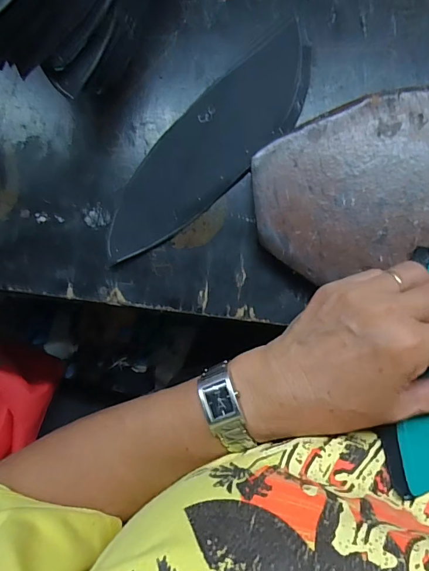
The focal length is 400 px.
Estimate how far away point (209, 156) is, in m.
0.298
